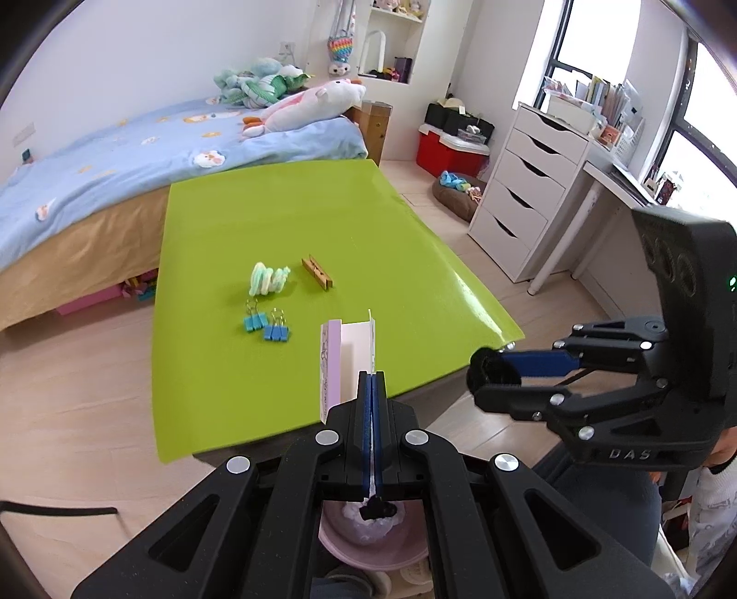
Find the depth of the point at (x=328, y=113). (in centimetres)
64.1 centimetres
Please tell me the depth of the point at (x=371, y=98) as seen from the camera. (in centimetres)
136.7 centimetres
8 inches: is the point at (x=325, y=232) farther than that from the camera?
Yes
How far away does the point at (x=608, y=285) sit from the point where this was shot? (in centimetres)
109.8 centimetres
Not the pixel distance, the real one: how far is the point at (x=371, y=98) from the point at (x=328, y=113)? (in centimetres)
104.4 centimetres
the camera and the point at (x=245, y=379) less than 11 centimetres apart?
No
